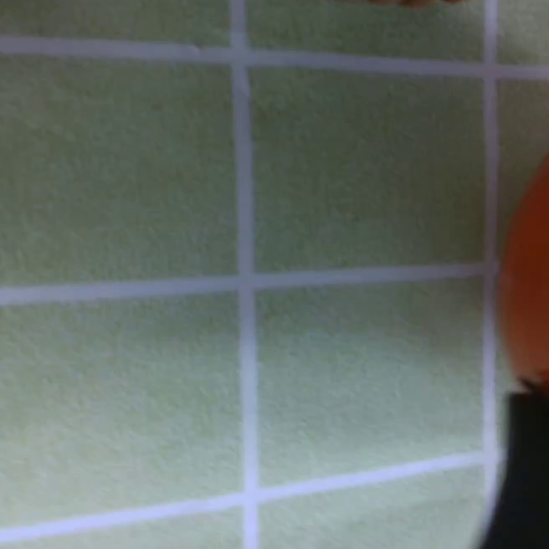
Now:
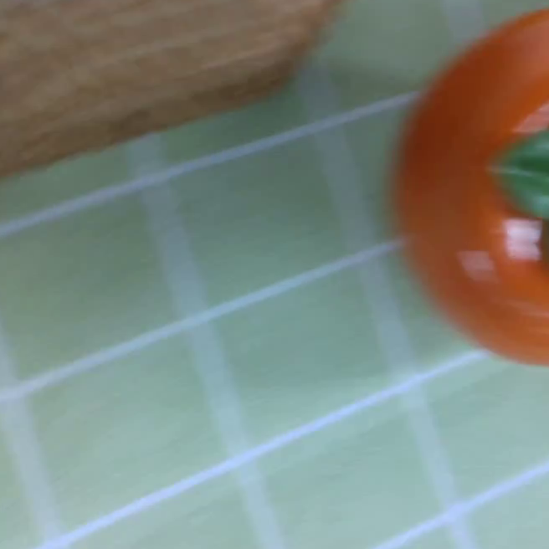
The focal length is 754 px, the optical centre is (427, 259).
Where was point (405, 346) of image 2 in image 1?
out of view
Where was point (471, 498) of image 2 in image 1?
out of view
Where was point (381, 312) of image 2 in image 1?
out of view
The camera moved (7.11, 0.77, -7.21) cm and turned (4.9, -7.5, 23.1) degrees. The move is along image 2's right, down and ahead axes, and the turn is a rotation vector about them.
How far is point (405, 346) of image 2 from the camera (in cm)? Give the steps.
In image 1: out of view, so can't triangulate
Estimated depth ≈ 22.3 cm
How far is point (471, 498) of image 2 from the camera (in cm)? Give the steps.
In image 1: out of view, so can't triangulate
Estimated depth ≈ 22.1 cm
